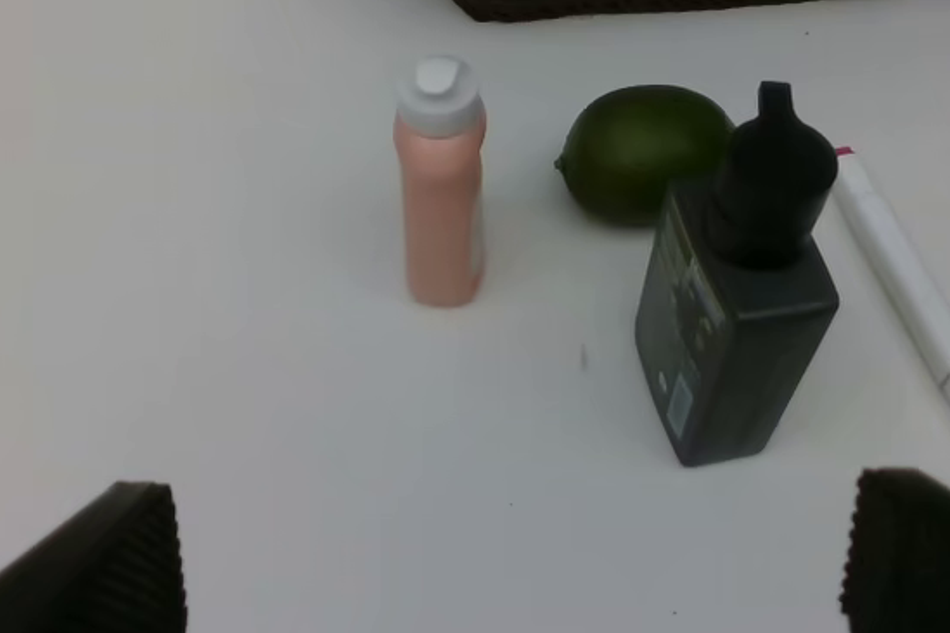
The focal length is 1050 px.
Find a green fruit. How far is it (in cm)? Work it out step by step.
Pixel: (639, 153)
Edges: (579, 202), (697, 94)
Span in pixels = √((697 - 579)² + (202 - 94)²) = 160 px
Real span ≈ 6.7 cm
Distance from the camera = focal length · real span / span in pixels = 1050 · 6.7 / 160 = 44.0 cm
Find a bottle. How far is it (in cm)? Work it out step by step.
Pixel: (442, 204)
Edges: (402, 181), (481, 181)
Span in pixels = 481 - 402 = 79 px
Real span ≈ 2.9 cm
Distance from the camera = focal length · real span / span in pixels = 1050 · 2.9 / 79 = 38.5 cm
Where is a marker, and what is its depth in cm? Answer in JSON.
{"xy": [926, 308], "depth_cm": 42.5}
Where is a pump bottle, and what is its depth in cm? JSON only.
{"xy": [736, 315], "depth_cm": 30.6}
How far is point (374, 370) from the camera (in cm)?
41.9
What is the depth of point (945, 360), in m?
0.412
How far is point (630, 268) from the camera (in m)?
0.451
